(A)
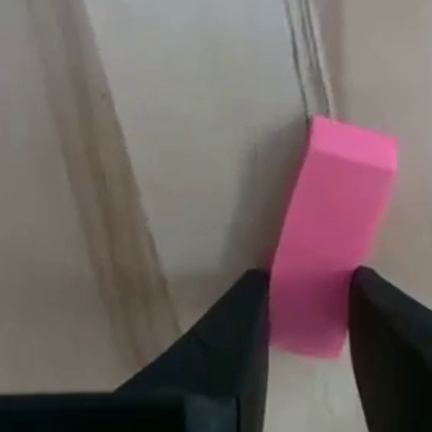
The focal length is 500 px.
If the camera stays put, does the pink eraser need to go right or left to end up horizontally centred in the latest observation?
Left
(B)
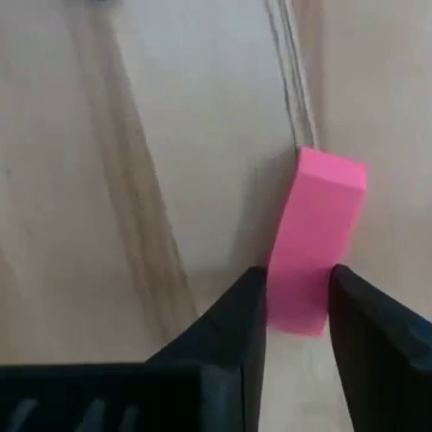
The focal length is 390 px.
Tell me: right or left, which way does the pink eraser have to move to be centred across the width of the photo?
Left
